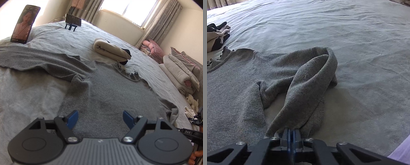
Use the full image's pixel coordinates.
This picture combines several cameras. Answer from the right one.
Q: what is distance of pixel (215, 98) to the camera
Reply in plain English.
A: 223 mm, roughly.
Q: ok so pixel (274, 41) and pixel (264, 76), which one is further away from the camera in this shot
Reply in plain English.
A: It's pixel (274, 41).
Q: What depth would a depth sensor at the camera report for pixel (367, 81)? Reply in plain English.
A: It's roughly 222 mm from the lens.
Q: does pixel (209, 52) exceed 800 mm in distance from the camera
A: no
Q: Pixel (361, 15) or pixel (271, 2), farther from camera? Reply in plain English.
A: Pixel (271, 2) is the more distant one.
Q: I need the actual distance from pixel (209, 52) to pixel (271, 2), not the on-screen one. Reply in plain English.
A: Roughly 622 mm.
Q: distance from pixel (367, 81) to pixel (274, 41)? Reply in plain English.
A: Around 241 mm, point to point.
